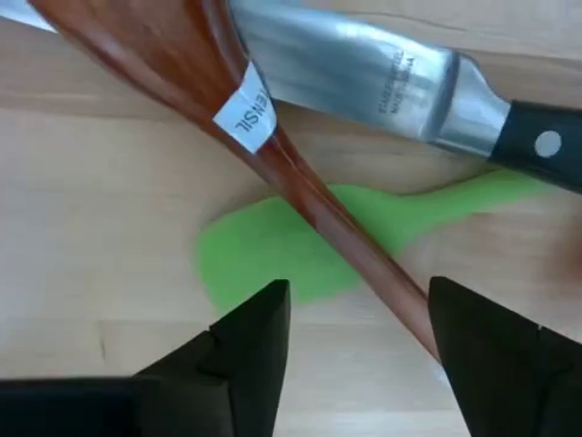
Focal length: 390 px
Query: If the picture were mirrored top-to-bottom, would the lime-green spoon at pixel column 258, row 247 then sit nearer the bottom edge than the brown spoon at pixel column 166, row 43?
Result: no
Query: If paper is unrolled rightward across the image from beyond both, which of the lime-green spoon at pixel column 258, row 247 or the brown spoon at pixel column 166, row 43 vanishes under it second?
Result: the lime-green spoon
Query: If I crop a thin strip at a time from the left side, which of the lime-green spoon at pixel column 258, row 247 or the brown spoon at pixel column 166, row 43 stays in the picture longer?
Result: the lime-green spoon
